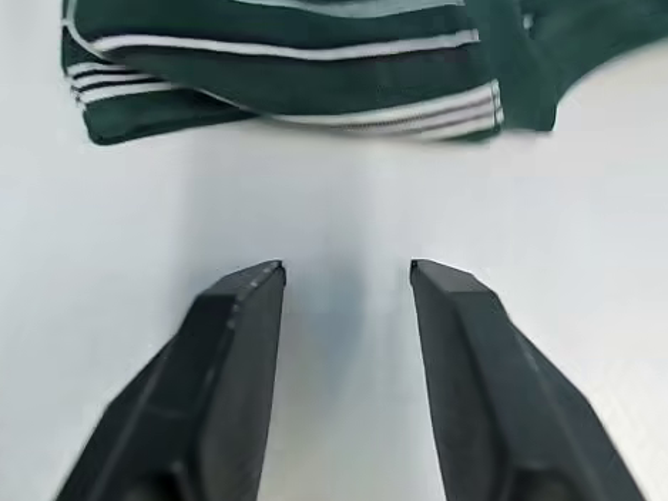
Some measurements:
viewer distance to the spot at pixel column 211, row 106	4.9 in.
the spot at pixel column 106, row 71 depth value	4.7 in.
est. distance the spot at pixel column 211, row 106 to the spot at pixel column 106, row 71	1.1 in.
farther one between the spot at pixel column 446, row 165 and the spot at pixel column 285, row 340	The spot at pixel column 446, row 165.
